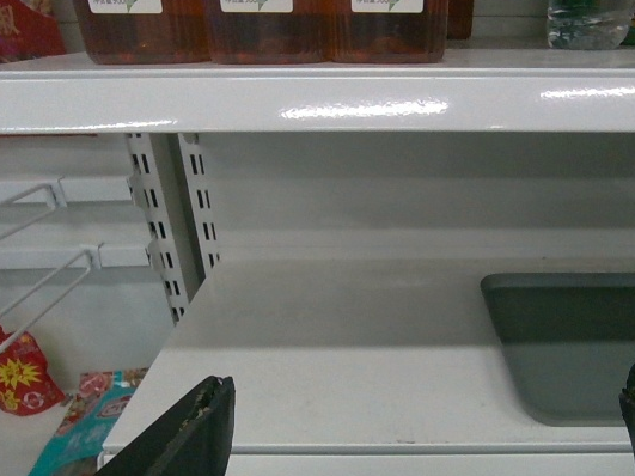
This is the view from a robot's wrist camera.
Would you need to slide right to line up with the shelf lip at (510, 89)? Yep.
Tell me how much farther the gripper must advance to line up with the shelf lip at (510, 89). About 19.7cm.
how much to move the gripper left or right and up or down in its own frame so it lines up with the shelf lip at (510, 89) Right by 6.0cm, then up by 2.8cm.
